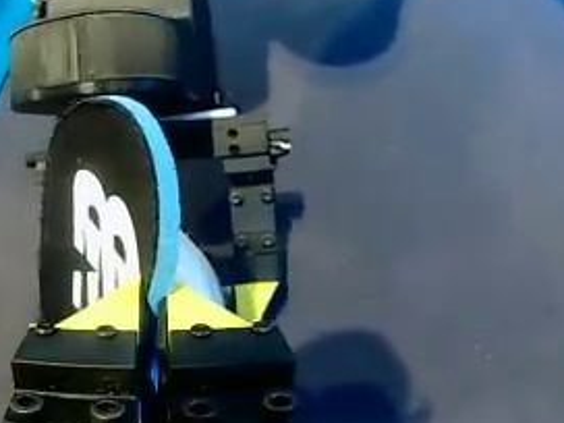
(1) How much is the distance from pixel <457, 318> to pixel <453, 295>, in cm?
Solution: 1.4cm
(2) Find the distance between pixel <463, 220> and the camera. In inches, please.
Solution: 10.1in
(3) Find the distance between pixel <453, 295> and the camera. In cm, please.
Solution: 23.8cm
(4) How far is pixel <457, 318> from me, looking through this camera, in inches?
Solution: 9.1in
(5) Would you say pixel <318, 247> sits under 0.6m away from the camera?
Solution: Yes
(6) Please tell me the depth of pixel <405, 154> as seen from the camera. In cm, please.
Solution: 28.4cm
